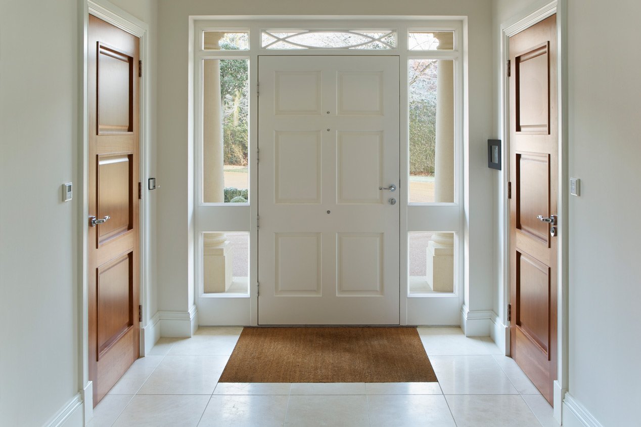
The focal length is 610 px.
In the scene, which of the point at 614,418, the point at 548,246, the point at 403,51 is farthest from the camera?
the point at 403,51

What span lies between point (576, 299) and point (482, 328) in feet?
5.47

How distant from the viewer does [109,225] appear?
142 inches

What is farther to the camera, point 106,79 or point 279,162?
point 279,162

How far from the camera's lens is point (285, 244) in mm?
4801

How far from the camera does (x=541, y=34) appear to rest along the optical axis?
138 inches

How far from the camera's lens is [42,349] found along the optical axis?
2.74 m

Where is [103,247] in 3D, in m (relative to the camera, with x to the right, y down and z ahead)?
(-1.25, 0.19, 3.51)

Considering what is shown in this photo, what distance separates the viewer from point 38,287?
2.70 metres

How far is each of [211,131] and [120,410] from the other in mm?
2231

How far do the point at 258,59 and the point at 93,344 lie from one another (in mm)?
2445

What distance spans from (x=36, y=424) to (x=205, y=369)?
4.53 ft

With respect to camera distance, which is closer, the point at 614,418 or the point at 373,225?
the point at 614,418

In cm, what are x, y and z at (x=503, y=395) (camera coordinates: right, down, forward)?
(106, 105, 354)

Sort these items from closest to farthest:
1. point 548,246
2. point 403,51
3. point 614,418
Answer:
point 614,418
point 548,246
point 403,51

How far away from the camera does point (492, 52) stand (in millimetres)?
4500

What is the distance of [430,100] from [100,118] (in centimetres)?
249

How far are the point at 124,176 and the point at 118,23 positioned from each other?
0.93m

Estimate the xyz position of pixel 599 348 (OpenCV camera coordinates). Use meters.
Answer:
(1.27, 0.61, 2.77)

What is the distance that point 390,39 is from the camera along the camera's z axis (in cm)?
473

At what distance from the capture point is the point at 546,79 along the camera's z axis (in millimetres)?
3451

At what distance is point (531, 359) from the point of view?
12.3ft
